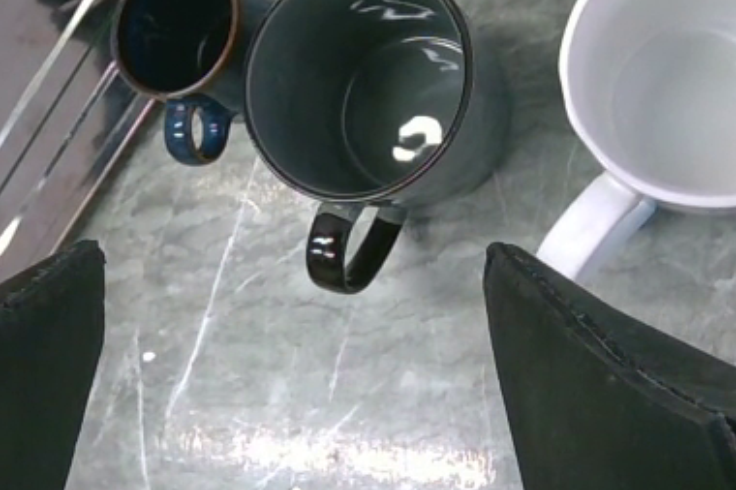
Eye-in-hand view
Which direction, right or left, do you sweep the handle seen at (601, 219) to get it closer to the gripper, as the camera sees it?
left
Reading the image from its top edge downward, does the dark grey mug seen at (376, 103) come after the handle?
no
To get the handle more centred, should the arm rotate the camera a bit left?
no
Moving your eyes downward from the top of the picture, which do you hit first: the dark grey mug or the handle?
the dark grey mug
Were both items moved onto the same ray from the camera without changing their distances, which would be the occluder, the handle or the dark grey mug?
the handle
Pulled directly away from the camera, would the handle lead the way ahead of the dark grey mug?
no
